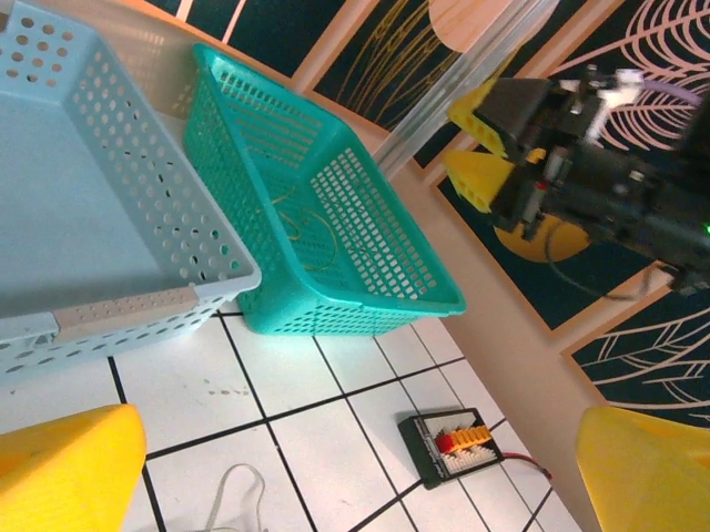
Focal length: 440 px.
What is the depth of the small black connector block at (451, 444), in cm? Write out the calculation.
Physical span ≈ 6.5 cm
Edge pixels: (439, 412), (463, 474)
Apparent span = sqrt((463 - 439)^2 + (474 - 412)^2) = 66 px
Depth = focal length * physical span / apparent span = 440 * 6.5 / 66 = 43.3 cm
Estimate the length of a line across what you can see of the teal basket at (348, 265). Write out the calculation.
Physical span ≈ 32.4 cm
Edge pixels: (199, 68), (370, 334)
Apparent span = sqrt((370 - 199)^2 + (334 - 68)^2) = 316 px
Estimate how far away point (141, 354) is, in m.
0.308
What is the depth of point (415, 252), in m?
0.538
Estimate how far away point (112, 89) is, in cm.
38.0
